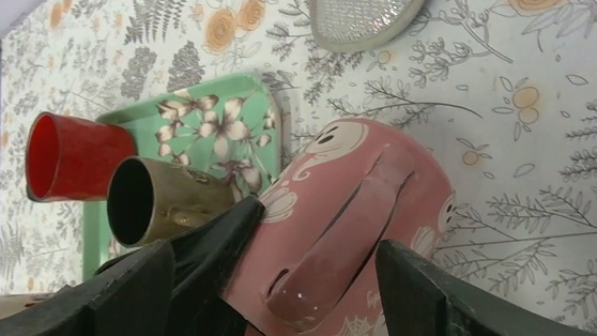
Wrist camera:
To approach the red mug at (78, 149) from the side away from the pink-lined ghost mug at (358, 193), do I come in from the right or left, in the camera view? Answer in JSON.
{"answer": "left"}
With pixel x growing to the right, is the red mug at (78, 149)'s x-coordinate smaller or larger than the gripper's in the camera image? Answer in JSON.
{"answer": "smaller"}
Which side of the green tray at (208, 125) do I nudge, right or left, so it ends up closer to the middle of the image? Answer in JSON.
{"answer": "left"}
Would the part of the green tray at (208, 125) survive a crop that discards the left half of the image? Answer in JSON.
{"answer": "no"}
